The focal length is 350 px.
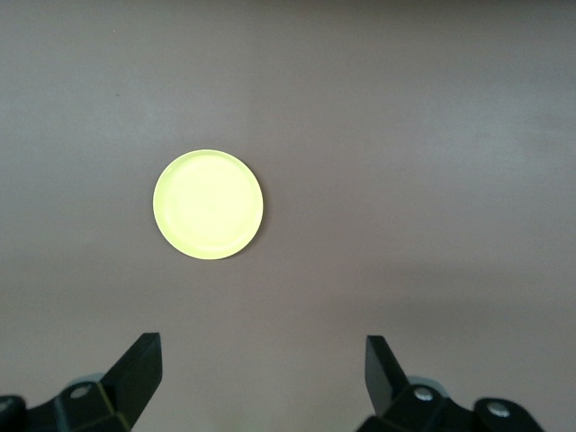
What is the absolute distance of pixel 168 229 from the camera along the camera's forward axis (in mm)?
602

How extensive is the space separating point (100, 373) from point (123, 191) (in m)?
0.342

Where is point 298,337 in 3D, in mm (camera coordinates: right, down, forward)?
(15, 216, 629)

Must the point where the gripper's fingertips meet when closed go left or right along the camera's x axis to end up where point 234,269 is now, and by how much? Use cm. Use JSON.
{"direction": "left", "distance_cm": 8.8}

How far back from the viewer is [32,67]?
576mm

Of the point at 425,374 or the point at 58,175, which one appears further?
the point at 425,374

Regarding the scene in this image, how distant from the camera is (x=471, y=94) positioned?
0.578 meters

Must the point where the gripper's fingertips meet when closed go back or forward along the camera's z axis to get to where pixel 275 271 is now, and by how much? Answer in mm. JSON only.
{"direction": "forward", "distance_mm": 451}

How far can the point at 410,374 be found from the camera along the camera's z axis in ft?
2.085

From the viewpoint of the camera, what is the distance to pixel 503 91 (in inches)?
22.72

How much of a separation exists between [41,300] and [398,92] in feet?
2.378

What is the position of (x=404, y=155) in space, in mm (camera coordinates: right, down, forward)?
(194, -106, 590)

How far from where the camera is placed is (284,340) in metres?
0.630

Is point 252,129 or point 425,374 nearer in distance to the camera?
point 252,129

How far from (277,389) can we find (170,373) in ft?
0.655

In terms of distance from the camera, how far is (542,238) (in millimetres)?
605

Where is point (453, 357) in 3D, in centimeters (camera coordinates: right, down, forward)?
(29.7, 25.6, 63.1)

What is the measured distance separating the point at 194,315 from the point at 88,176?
304 mm

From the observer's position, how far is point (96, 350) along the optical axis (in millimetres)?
633

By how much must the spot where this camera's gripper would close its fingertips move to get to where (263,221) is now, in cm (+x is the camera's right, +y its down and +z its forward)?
(-3.6, -5.2, 44.1)

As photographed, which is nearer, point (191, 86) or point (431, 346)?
point (191, 86)

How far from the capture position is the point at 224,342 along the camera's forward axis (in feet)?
2.068

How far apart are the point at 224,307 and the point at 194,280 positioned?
2.82 inches

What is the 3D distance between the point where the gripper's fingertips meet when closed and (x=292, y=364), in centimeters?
51.6

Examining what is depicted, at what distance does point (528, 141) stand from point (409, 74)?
234 millimetres
